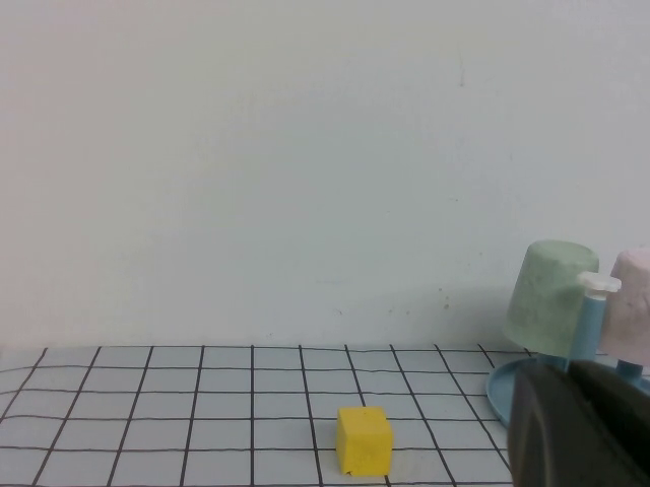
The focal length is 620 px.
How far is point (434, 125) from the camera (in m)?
0.59
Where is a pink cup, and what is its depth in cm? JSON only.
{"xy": [631, 304], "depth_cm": 49.0}
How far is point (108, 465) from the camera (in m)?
0.44
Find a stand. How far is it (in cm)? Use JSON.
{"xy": [504, 387], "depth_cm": 58.7}
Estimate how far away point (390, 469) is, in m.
0.46
